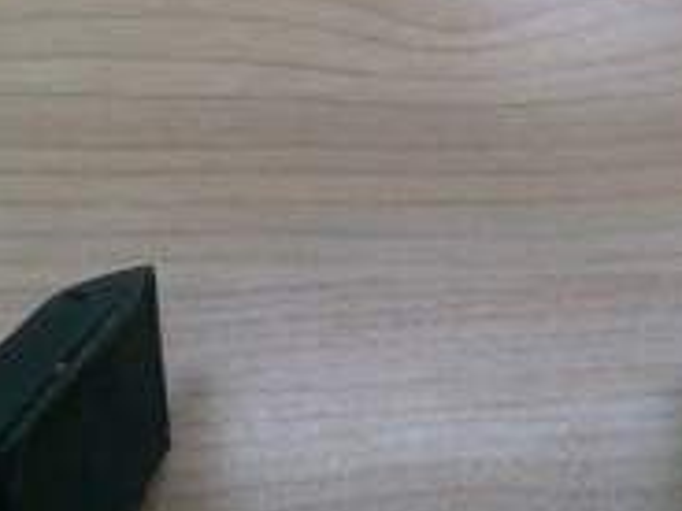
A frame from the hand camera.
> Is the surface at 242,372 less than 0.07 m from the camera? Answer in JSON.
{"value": false}
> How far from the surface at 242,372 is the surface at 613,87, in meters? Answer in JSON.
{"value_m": 0.075}
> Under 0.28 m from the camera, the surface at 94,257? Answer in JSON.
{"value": true}
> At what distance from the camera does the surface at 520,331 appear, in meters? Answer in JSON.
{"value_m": 0.109}
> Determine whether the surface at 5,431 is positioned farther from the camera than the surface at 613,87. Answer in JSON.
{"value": false}
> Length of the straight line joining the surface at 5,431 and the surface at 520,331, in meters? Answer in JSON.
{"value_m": 0.068}
